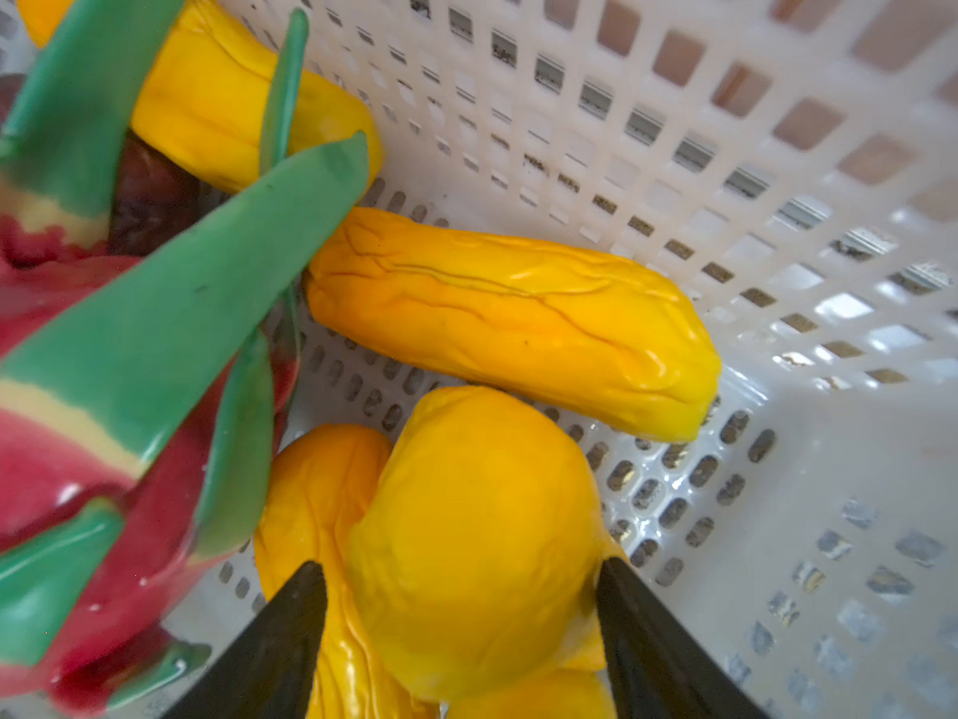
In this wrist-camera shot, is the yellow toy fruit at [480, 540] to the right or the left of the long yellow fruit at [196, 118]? right
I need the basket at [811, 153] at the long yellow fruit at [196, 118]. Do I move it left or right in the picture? left
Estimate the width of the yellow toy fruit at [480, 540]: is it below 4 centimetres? No
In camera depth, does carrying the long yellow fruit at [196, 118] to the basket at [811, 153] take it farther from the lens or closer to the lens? closer
